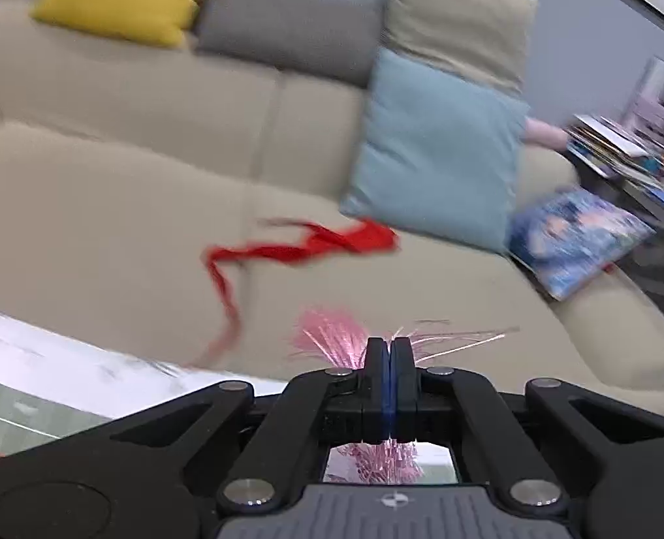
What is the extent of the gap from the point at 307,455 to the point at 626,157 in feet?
4.695

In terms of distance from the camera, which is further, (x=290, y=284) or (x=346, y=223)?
(x=346, y=223)

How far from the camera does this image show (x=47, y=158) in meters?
0.882

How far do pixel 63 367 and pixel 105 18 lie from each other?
85.5cm

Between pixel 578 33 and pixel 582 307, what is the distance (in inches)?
33.67

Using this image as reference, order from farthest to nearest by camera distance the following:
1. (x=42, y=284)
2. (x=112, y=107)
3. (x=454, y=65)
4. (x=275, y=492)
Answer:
1. (x=454, y=65)
2. (x=112, y=107)
3. (x=42, y=284)
4. (x=275, y=492)

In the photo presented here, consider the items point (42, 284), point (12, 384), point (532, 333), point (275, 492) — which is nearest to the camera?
point (275, 492)

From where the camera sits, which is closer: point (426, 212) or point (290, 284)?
point (290, 284)

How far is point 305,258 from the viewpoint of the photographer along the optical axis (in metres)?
0.860

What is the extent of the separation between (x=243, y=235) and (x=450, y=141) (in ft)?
1.751

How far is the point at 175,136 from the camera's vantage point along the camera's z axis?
42.43 inches

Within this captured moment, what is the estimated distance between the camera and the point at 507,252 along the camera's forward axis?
1173 mm

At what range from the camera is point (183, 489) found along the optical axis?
6.1 centimetres

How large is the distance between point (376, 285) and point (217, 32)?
0.714m

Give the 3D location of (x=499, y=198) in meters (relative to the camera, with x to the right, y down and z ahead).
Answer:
(0.405, -0.171, 1.131)

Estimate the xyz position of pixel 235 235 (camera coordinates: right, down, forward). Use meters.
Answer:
(-0.177, -0.061, 0.880)

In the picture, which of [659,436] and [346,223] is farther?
[346,223]

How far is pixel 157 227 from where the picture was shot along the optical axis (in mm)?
821

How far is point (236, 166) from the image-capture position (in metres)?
1.134

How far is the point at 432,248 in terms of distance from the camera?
3.432 ft

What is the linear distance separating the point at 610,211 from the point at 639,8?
75.8 centimetres

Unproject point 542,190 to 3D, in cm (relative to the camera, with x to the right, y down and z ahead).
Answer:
(58.5, -21.8, 125.8)

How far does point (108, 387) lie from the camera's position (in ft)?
1.719
